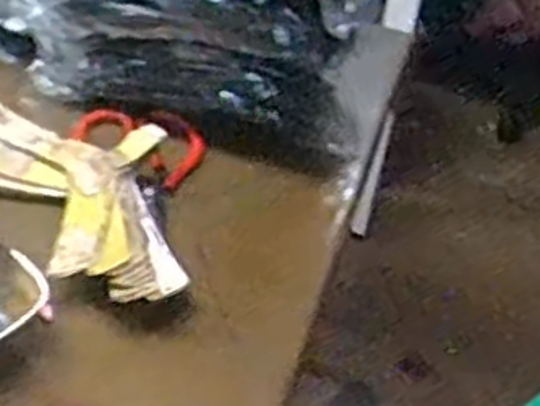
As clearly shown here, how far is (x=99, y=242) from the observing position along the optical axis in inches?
25.95

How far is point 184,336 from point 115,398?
6.9 centimetres

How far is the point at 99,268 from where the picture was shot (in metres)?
0.622

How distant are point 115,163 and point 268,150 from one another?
6.49 inches

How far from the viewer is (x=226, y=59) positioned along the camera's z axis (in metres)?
0.828

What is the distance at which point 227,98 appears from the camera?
0.838 metres

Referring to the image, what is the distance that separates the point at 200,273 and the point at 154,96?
0.651 ft

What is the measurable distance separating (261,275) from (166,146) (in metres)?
0.156

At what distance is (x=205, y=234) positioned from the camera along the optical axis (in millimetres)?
732

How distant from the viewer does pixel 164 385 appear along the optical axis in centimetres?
60.8

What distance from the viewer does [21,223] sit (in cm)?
70.5

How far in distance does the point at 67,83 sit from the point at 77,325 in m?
0.289

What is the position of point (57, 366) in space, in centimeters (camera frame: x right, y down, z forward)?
(-13.2, 10.1, 60.6)

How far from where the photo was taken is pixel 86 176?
0.722 meters

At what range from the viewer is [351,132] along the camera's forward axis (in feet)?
2.970

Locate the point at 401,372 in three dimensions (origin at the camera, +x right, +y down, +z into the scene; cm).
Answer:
(21.0, 27.3, 161.4)

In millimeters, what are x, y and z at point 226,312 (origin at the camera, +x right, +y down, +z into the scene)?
(-30, 73, 665)

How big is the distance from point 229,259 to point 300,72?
0.632ft
